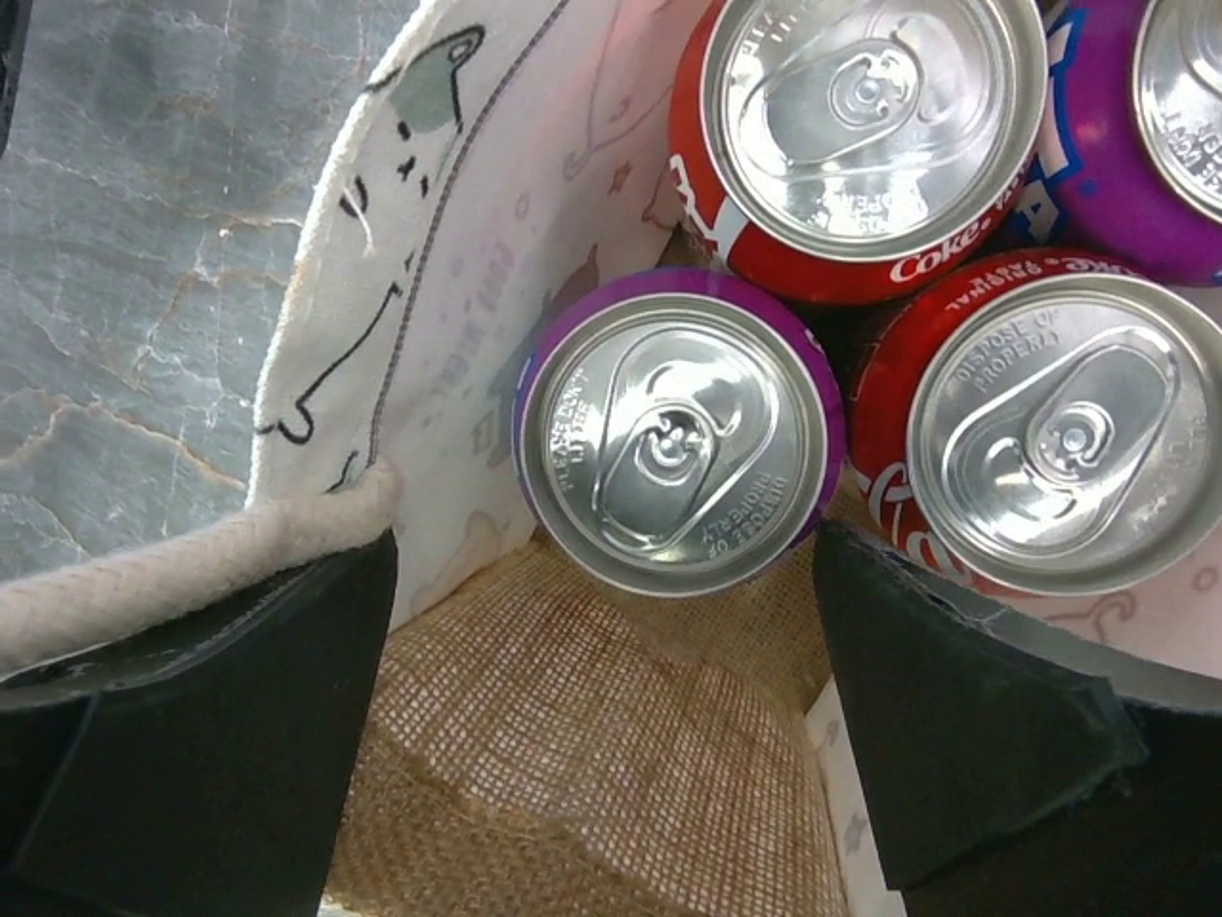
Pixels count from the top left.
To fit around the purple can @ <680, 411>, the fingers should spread 5.8cm.
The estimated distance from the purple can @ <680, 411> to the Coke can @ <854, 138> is 5.2cm.
